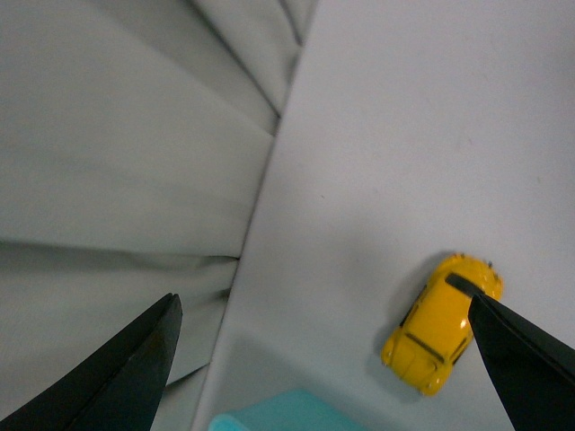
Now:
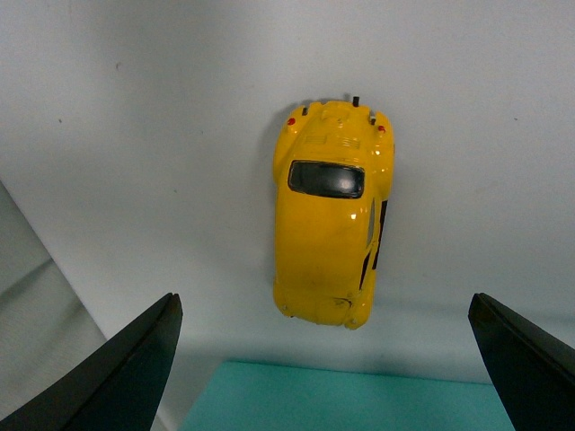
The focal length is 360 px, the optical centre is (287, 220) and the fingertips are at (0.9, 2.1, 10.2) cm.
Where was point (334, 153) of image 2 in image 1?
[473, 278]
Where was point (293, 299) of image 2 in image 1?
[400, 346]
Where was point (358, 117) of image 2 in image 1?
[489, 271]
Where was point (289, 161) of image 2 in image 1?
[448, 271]
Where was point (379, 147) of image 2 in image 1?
[495, 289]
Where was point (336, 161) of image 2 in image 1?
[473, 280]
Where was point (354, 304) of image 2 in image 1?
[438, 371]
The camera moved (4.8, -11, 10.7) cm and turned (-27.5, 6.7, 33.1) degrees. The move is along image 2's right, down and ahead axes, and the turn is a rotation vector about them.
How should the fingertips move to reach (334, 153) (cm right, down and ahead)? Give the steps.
Match in image 1: (473, 278)
Lens distortion: small
Corrected for the turn = (473, 278) rotated by (27.5, -6.7, -33.1) degrees = (391, 3)
Shift in y = 3 - 153 = -150 px
Pixels from centre = 3 - 220 = -217 px
Depth = (focal length * move down - pixels from centre * move ahead) / shift = (360 * (-11) - (-217) * 10.7) / (-150) = (-3960 - (-2321.9)) / (-150) = -1638.1 / (-150) = 10.9 cm
Right of the camera = (x - centre x) * depth / focal length = (334 - 287) * 10.9 / 360 = 1.4 cm
Down from the camera = (y - centre y) * depth / focal length = (153 - 220) * 10.9 / 360 = -2.0 cm
From the fingertips = (right, down, depth) - fingertips = (1.4, -2.0, 10.9) - (0.9, 2.1, 10.2) = (0.5, -4.1, 0.7) cm
Is that point where the fingertips would close? no
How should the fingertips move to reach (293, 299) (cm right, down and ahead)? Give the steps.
Match in image 1: (400, 346)
Lens distortion: small
Corrected for the turn = (400, 346) rotated by (27.5, -6.7, -33.1) degrees = (356, 109)
Shift in y = 109 - 299 = -190 px
Pixels from centre = 109 - 220 = -111 px
Depth = (focal length * move down - pixels from centre * move ahead) / shift = (360 * (-11) - (-111) * 10.7) / (-190) = (-3960 - (-1187.7)) / (-190) = -2772.3 / (-190) = 14.6 cm
Right of the camera = (x - centre x) * depth / focal length = (293 - 287) * 14.6 / 360 = 0.2 cm
Down from the camera = (y - centre y) * depth / focal length = (299 - 220) * 14.6 / 360 = 3.2 cm
From the fingertips = (right, down, depth) - fingertips = (0.2, 3.2, 14.6) - (0.9, 2.1, 10.2) = (-0.7, 1.1, 4.4) cm
Is that point where the fingertips would close? no
